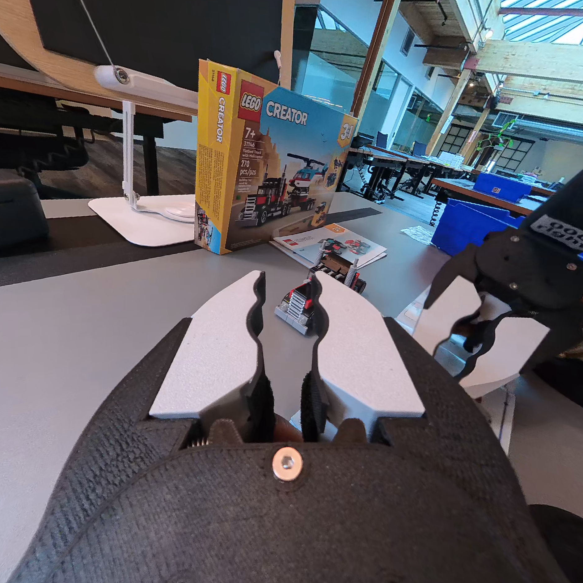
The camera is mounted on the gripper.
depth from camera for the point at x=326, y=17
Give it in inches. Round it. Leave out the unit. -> 172
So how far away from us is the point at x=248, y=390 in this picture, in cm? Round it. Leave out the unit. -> 7
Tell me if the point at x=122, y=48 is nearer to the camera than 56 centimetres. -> Yes.
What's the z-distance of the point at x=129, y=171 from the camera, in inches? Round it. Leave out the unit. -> 13
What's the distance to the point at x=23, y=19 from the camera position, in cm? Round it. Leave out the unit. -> 19
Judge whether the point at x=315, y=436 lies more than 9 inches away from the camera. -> No.
